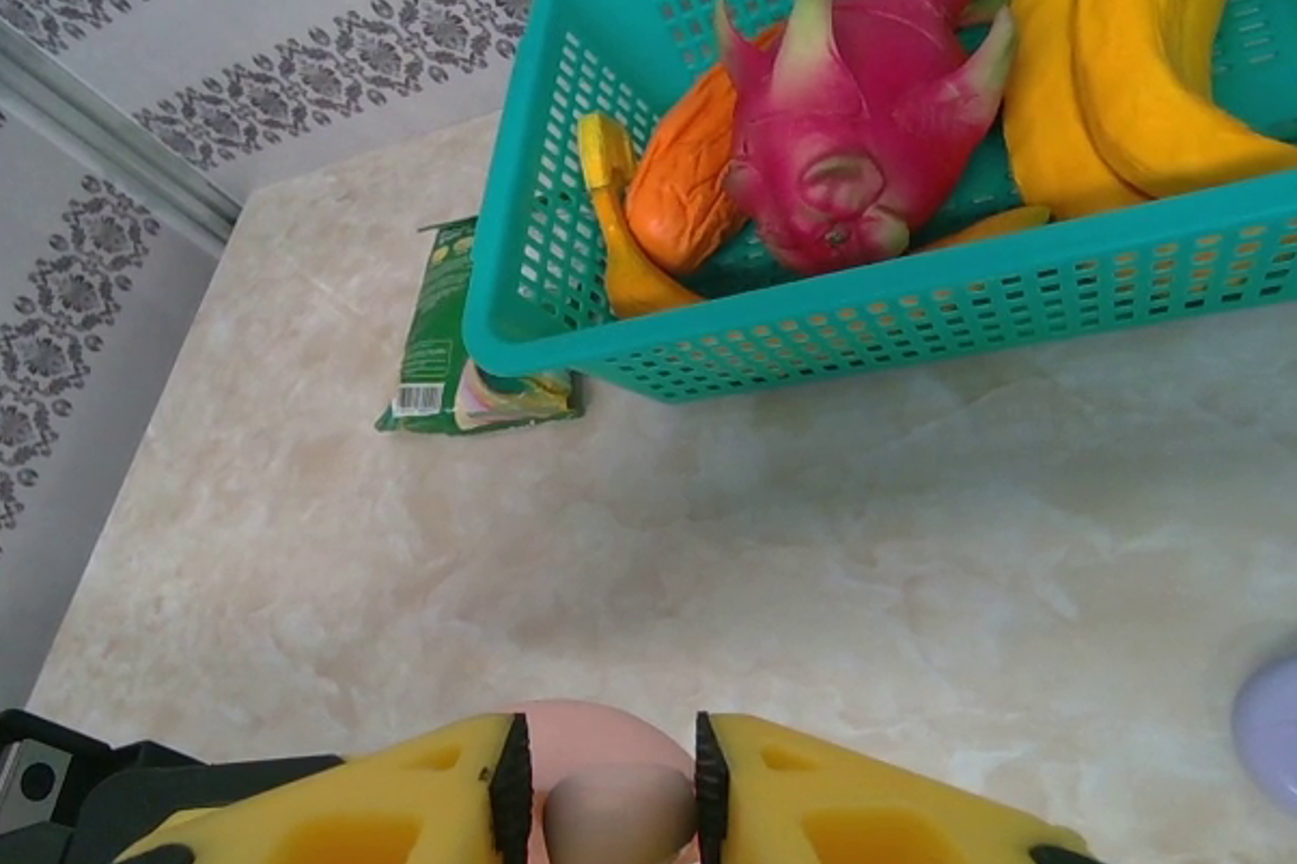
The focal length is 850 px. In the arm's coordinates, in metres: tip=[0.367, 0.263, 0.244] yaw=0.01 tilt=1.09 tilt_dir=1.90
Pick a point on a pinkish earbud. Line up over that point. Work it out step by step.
Pinkish earbud: at (617, 826)
Where the gripper would land: (630, 763)
Gap right in the picture ≈ -0.001 m
Gap up in the picture ≈ -0.006 m
Picture right, in the arm's axes = (cos(yaw), sin(yaw)) = (cos(0.01), sin(0.01)) = (1.000, 0.010)
Picture up, in the arm's axes = (-sin(yaw), cos(yaw)) = (-0.010, 1.000)
Move = gap right · picture right + gap up · picture up = -0.001 · (1.000, 0.010) + (-0.006) · (-0.010, 1.000) = (-0.001, -0.006) m
New position = tip + move = (0.367, 0.263) + (-0.001, -0.006) = (0.366, 0.257) m
Length of the move = √((-0.001)² + (-0.006)²) = 0.006 m
Lined up before the move (within 0.02 m)? 0.006 < 0.02, so yes
